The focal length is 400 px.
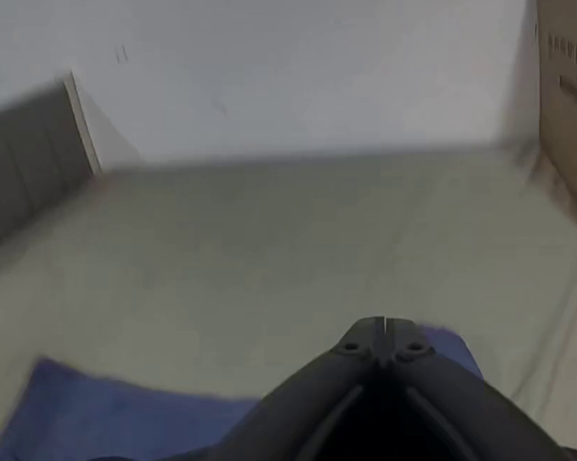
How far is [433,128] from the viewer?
1017 mm

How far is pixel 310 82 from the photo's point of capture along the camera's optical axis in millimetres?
1050

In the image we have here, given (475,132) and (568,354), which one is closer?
(568,354)

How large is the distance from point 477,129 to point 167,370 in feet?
3.074

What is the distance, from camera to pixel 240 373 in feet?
1.650

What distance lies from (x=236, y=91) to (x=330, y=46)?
0.313 metres

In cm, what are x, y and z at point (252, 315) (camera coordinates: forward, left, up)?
(59.3, 5.5, -12.6)

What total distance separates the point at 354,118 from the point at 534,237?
0.630 m

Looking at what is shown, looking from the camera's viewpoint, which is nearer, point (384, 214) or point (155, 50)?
point (384, 214)

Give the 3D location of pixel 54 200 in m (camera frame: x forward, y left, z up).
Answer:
(1.231, 0.789, 0.066)

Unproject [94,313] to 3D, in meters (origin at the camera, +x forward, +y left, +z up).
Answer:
(0.661, 0.341, -0.153)

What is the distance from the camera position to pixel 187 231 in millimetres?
857

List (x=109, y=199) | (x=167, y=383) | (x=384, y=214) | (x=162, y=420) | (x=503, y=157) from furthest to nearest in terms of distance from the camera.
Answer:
(x=109, y=199), (x=503, y=157), (x=384, y=214), (x=167, y=383), (x=162, y=420)

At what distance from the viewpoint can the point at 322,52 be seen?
995 millimetres

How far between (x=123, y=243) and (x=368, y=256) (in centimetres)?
53.5

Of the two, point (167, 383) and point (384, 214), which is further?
point (384, 214)

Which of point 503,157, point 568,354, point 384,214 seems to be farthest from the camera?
point 503,157

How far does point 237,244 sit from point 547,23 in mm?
842

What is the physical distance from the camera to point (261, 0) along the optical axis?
0.965 m

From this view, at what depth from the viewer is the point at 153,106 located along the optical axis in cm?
124.7

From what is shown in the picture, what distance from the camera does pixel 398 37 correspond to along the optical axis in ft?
2.997

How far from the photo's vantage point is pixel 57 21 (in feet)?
3.915

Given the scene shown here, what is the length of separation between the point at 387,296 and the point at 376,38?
27.55 inches
